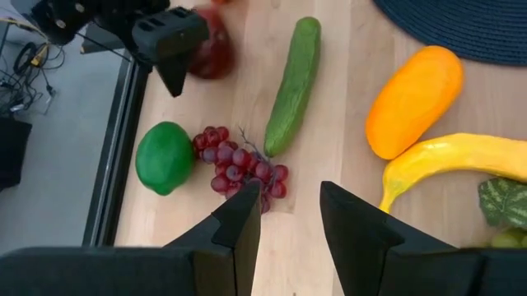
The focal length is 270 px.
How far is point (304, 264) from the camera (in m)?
0.276
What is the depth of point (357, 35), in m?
0.307
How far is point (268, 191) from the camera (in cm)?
28.0
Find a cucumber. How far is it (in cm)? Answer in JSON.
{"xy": [286, 119], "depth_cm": 28.2}
